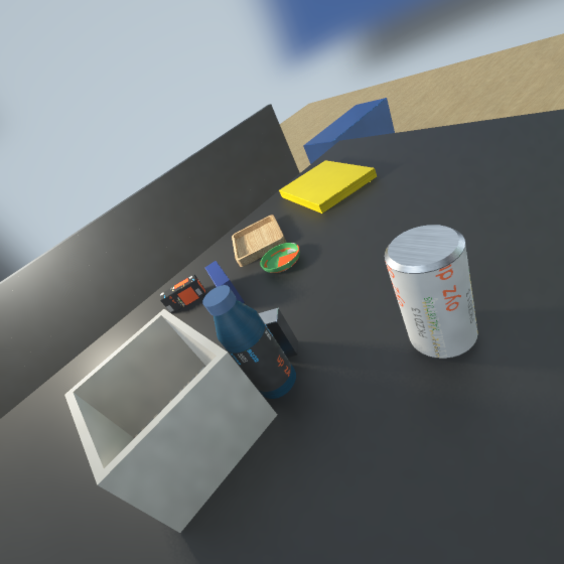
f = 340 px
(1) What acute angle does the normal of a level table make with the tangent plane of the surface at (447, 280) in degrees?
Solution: 0
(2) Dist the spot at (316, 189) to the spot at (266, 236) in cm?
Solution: 15.5
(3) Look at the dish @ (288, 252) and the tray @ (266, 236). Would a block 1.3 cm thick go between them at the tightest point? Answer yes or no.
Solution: Yes.
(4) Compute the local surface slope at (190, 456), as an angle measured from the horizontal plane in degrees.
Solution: 90
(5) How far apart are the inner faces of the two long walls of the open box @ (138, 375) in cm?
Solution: 12.2
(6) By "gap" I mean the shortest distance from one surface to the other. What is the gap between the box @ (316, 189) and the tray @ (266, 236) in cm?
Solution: 6.8
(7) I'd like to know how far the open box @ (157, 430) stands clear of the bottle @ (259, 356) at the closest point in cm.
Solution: 0.7
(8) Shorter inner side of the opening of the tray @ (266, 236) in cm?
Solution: 9.6
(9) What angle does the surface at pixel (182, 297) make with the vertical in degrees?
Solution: 0
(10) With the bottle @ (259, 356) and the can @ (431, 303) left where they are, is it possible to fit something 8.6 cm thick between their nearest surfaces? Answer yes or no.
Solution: Yes.
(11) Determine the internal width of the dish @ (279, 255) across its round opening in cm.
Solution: 7.2
